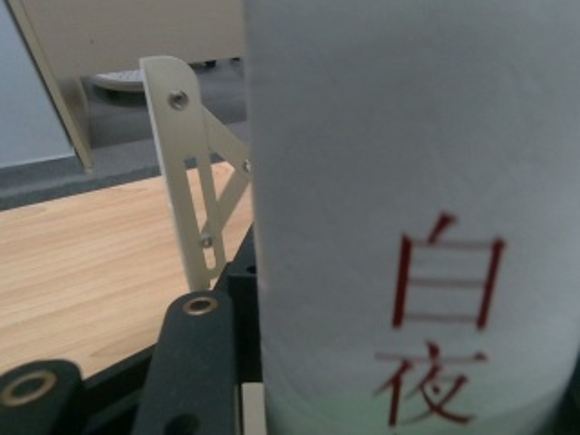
[request] Which sits further from the lens, the surface at (136, 80) or the surface at (287, 343)?
[reply] the surface at (136, 80)
[request] Looking at this photo, would you say the surface at (57, 269) is nearer to the camera than the book @ (468, 225)? (Y/N)
[reply] N
[request] Please estimate how far the surface at (20, 323) lies from the book @ (468, 225).
[reply] 31.6 centimetres
[request] What's farther from the viewpoint: the surface at (227, 82) or the surface at (20, 323)?
[reply] the surface at (227, 82)
[request] Is the surface at (42, 42) in front of the surface at (127, 109), as seen from the camera? (Y/N)
[reply] Y
